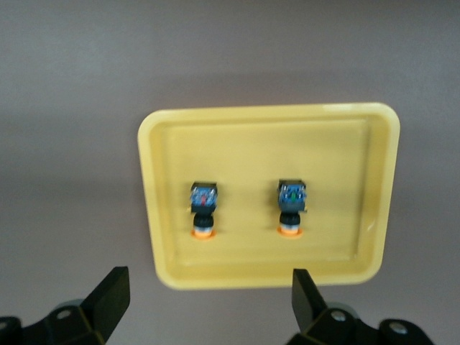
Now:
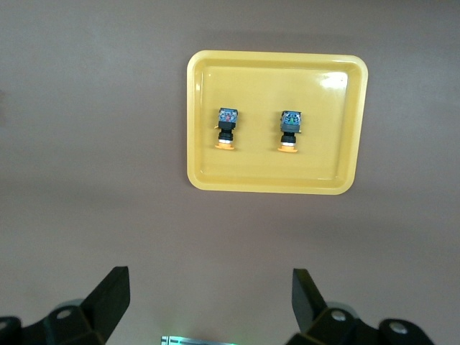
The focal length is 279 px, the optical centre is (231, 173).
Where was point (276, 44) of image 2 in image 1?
[265, 90]
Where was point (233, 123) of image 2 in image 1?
[211, 207]
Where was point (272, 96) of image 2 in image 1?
[264, 160]
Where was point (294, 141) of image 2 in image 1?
[298, 221]
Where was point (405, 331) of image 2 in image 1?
on the gripper
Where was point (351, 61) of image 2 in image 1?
[376, 111]
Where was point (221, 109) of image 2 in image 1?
[194, 186]
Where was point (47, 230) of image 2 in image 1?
out of view
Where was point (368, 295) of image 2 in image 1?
out of view
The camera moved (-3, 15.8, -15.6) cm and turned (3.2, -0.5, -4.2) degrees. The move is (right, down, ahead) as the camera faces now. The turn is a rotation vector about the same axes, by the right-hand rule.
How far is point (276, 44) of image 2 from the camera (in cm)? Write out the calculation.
Same point in image 1: (265, 90)
Lens distortion: small
With the camera's turn undone = (265, 90) rotated by (-3.2, 0.5, 4.2) degrees = (272, 109)
Shift in y = 109 - 44 = 65 px
Pixels from centre = 109 - 173 = -64 px
Depth = (focal length * move down - pixels from centre * move ahead) / shift = (279 * 15.8 - (-64) * (-15.6)) / 65 = (4408.2 - 998.4) / 65 = 3409.8 / 65 = 52.5 cm
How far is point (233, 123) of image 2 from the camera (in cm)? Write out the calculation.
Same point in image 1: (211, 207)
Lens distortion: small
With the camera's turn undone = (211, 207) rotated by (-3.2, 0.5, 4.2) degrees = (210, 221)
Shift in y = 221 - 123 = 98 px
Pixels from centre = 221 - 173 = 48 px
Depth = (focal length * move down - pixels from centre * move ahead) / shift = (279 * 15.8 - 48 * (-15.6)) / 98 = (4408.2 - (-748.8)) / 98 = 5157 / 98 = 52.6 cm
